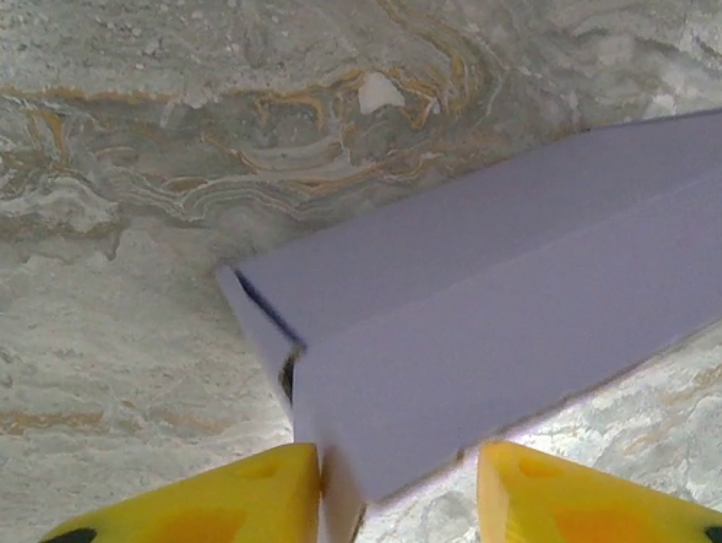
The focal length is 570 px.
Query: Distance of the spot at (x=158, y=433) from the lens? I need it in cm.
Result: ~25.2 centimeters.
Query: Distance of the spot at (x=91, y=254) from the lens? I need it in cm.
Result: ~23.5 centimeters.
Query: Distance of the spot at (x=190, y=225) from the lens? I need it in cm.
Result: ~24.4 centimeters.
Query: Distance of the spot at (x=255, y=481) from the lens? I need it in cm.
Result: ~7.7 centimeters.
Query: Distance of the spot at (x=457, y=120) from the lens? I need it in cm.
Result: ~26.9 centimeters.
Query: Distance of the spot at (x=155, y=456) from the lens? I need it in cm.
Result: ~25.3 centimeters.
